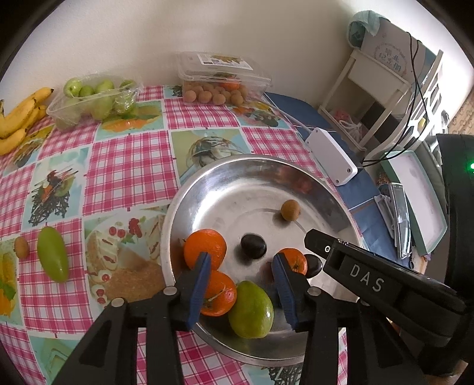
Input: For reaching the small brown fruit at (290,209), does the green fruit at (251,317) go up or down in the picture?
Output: up
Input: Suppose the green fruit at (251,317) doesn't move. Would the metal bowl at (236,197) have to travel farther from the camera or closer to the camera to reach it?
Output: closer
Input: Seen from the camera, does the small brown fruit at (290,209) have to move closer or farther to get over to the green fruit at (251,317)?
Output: closer
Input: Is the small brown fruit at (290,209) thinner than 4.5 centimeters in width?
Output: yes
